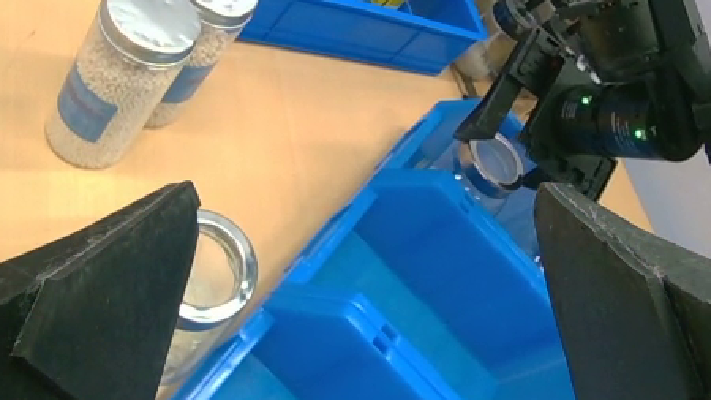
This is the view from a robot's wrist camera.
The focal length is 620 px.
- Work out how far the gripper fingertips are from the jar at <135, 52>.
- Approximately 25.6 cm.
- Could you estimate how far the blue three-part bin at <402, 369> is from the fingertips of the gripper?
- Approximately 27.1 cm.
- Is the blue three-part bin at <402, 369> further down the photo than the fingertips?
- Yes.
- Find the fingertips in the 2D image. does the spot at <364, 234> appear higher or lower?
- Lower.
